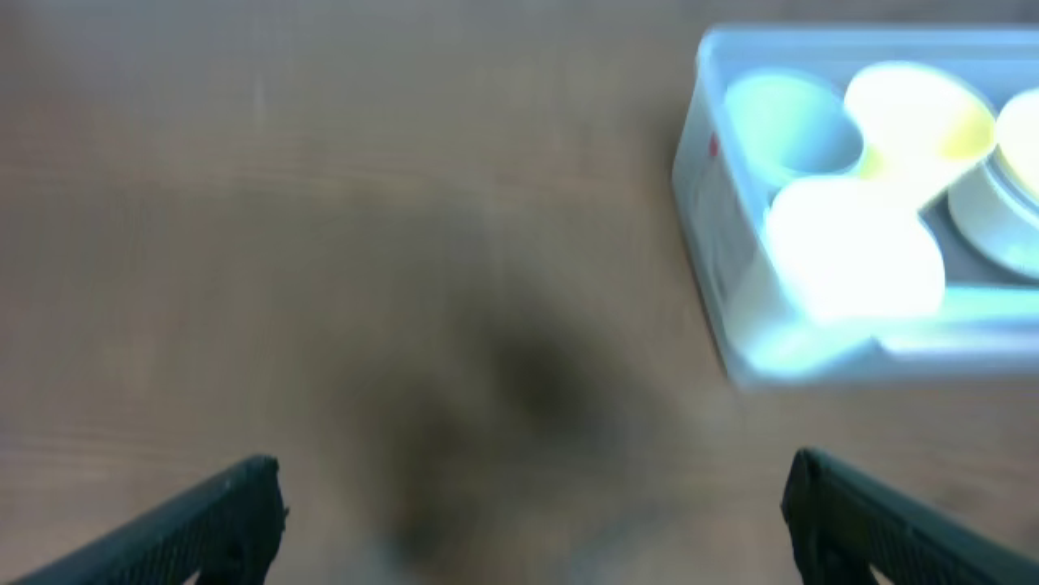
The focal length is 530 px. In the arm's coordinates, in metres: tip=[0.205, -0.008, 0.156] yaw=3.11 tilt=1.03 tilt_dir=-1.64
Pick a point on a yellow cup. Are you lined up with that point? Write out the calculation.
Yellow cup: at (926, 119)
Going straight down, the gripper lands at: (497, 571)
Gap right in the image ≈ 0.232 m
Gap up in the image ≈ 0.219 m
Image right, in the arm's axes = (cos(yaw), sin(yaw)) = (cos(3.11), sin(3.11)) = (-1.000, 0.032)
Image up, in the arm's axes = (-sin(yaw), cos(yaw)) = (-0.032, -1.000)
Move = gap right × image right + gap up × image up = 0.232 × (-1.000, 0.032) + 0.219 × (-0.032, -1.000) = (-0.239, -0.212) m
Goal = tip + move = (0.205, -0.008) + (-0.239, -0.212) = (-0.034, -0.220) m
Distance to move = √((-0.239)² + (-0.212)²) = 0.319 m
Lined up (within 0.02 m)? 0.319 ≥ 0.02, so no
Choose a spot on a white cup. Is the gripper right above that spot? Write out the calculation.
White cup: at (846, 273)
Going straight down, the gripper lands at: (497, 571)
Gap right in the image ≈ 0.141 m
Gap up in the image ≈ 0.103 m
Image right, in the arm's axes = (cos(yaw), sin(yaw)) = (cos(3.11), sin(3.11)) = (-1.000, 0.032)
Image up, in the arm's axes = (-sin(yaw), cos(yaw)) = (-0.032, -1.000)
Move = gap right × image right + gap up × image up = 0.141 × (-1.000, 0.032) + 0.103 × (-0.032, -1.000) = (-0.144, -0.098) m
Goal = tip + move = (0.205, -0.008) + (-0.144, -0.098) = (0.061, -0.106) m
Distance to move = √((-0.144)² + (-0.098)²) = 0.174 m
Lined up (within 0.02 m)? 0.174 ≥ 0.02, so no
